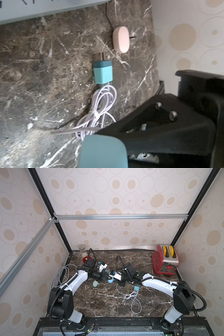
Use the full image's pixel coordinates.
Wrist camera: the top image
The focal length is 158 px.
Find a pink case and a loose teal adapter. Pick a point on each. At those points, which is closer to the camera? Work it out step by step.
Pink case: at (121, 39), depth: about 38.4 cm
Loose teal adapter: at (102, 72), depth: about 32.4 cm
Comparison: 32.4 < 38.4
Closer: loose teal adapter
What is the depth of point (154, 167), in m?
0.116
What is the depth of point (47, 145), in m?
0.252
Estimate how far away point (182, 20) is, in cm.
64.0
